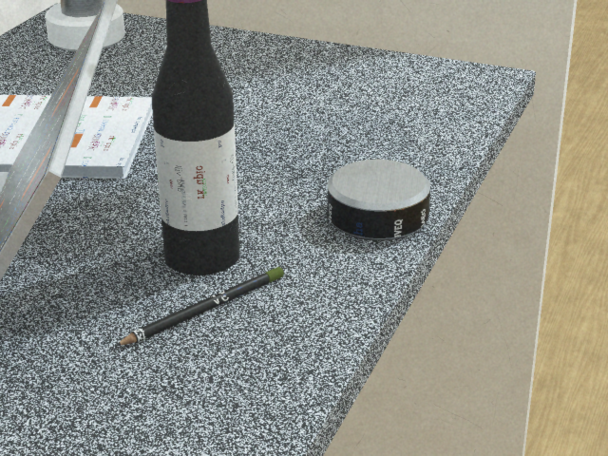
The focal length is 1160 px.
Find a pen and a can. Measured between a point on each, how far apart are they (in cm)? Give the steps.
Pen: pixel (201, 306), depth ≈ 84.6 cm
Can: pixel (378, 199), depth ≈ 92.5 cm
Gap across the image ≈ 15.6 cm
Depth gap = 92.5 − 84.6 = 7.9 cm
Total distance = √(gap across the image² + depth gap²) = √(15.6² + 7.9²) = 17.5 cm
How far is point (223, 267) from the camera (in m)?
0.899
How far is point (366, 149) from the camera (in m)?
1.080
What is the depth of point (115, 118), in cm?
111.4
